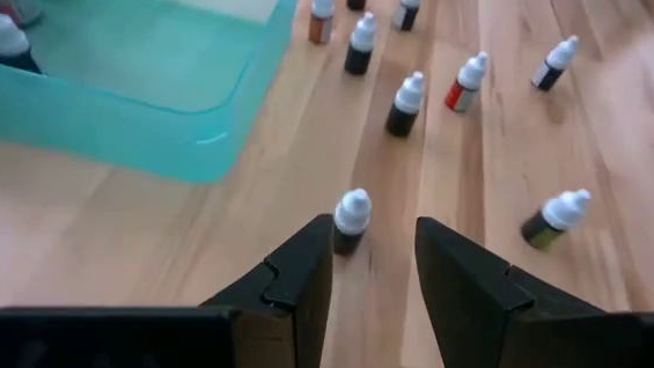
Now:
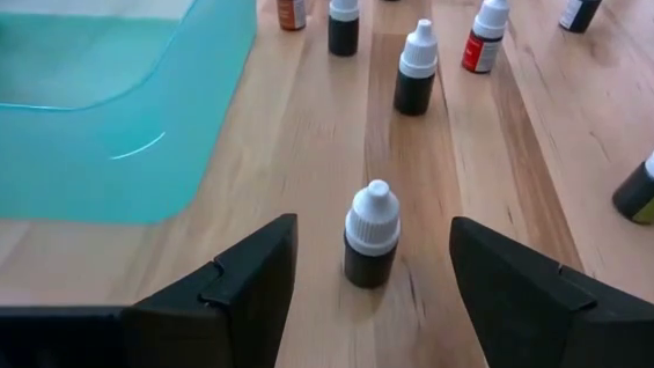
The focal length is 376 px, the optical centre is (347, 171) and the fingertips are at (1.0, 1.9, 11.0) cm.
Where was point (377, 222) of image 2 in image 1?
[356, 214]
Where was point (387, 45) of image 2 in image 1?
[391, 71]
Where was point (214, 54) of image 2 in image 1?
[263, 68]
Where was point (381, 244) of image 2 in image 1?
[355, 228]
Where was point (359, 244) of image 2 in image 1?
[341, 226]
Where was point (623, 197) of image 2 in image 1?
[526, 227]
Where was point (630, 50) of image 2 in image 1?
[577, 113]
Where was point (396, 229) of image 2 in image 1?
[367, 221]
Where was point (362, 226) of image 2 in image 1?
[346, 215]
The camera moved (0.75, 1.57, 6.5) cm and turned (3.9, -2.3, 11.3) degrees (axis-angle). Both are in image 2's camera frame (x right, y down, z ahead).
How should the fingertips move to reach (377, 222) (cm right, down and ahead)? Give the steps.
Match in image 1: (356, 214)
Lens distortion: small
With the camera's turn undone = (356, 214) rotated by (-3.9, 2.3, -11.3) degrees = (382, 236)
Shift in y = 236 - 222 = 14 px
Pixels from centre = 236 - 171 = 65 px
Depth = (focal length × move down - pixels from centre × move ahead) / shift = (376 × 1.57 - 65 × 6.5) / 14 = (590.32 - 422.5) / 14 = 167.82 / 14 = 12.0 cm
Right of the camera = (x - centre x) × depth / focal length = (377 - 347) × 12.0 / 376 = 1.0 cm
Down from the camera = (y - centre y) × depth / focal length = (222 - 171) × 12.0 / 376 = 1.6 cm
Offset = (right, down, depth) - fingertips = (1.0, 1.6, 12.0) - (1.0, 1.9, 11.0) = (0.0, -0.3, 1.0) cm
Would closing now pinch that exact spot? maybe
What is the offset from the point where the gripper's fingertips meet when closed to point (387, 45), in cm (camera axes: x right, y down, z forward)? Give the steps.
Match in image 1: (391, 71)
Lens distortion: small
With the camera's turn undone = (391, 71) rotated by (-3.9, 2.3, -11.3) degrees = (388, 89)
Shift in y = 89 - 45 = 44 px
Pixels from centre = 89 - 171 = -82 px
Depth = (focal length × move down - pixels from centre × move ahead) / shift = (376 × 1.57 - (-82) × 6.5) / 44 = (590.32 - (-533)) / 44 = 1123.32 / 44 = 25.5 cm
Right of the camera = (x - centre x) × depth / focal length = (387 - 347) × 25.5 / 376 = 2.7 cm
Down from the camera = (y - centre y) × depth / focal length = (45 - 171) × 25.5 / 376 = -8.5 cm
Offset = (right, down, depth) - fingertips = (2.7, -8.5, 25.5) - (1.0, 1.9, 11.0) = (1.7, -10.4, 14.5) cm
Would closing now pinch that exact spot? no
